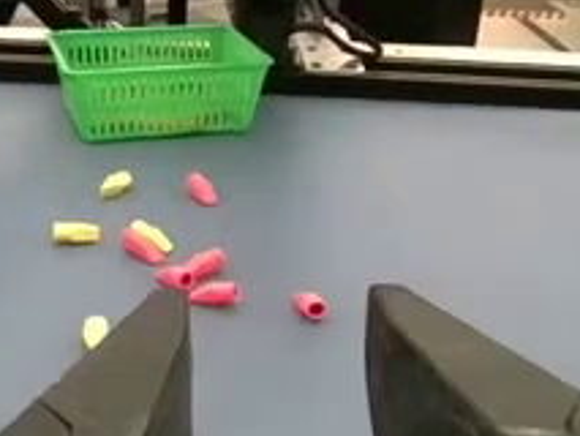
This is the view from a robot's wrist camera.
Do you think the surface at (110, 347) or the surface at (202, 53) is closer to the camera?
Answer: The surface at (110, 347)
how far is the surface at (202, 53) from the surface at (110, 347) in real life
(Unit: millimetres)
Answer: 656 millimeters
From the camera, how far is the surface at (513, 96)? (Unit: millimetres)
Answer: 778 millimeters
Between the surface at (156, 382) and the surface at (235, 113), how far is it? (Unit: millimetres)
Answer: 585 millimeters
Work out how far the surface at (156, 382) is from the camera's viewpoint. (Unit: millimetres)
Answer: 80 millimeters
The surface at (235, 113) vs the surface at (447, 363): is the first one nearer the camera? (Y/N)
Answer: N
